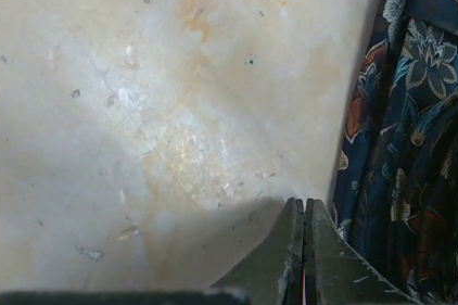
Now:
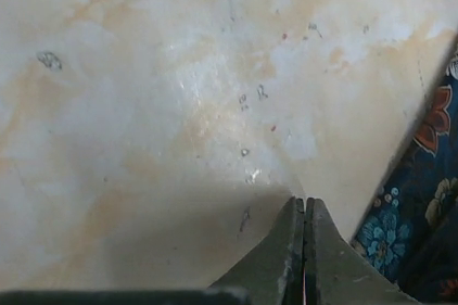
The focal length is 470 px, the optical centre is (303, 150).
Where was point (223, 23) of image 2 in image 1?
out of view
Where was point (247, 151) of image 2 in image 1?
out of view
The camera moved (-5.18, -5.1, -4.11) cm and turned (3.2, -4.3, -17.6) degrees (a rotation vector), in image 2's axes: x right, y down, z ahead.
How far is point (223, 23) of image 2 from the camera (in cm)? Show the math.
Match in image 1: out of view, so can't triangulate
Depth by eye ≈ 13.6 cm
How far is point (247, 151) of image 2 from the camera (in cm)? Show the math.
Match in image 1: out of view, so can't triangulate
Depth by eye ≈ 14.3 cm
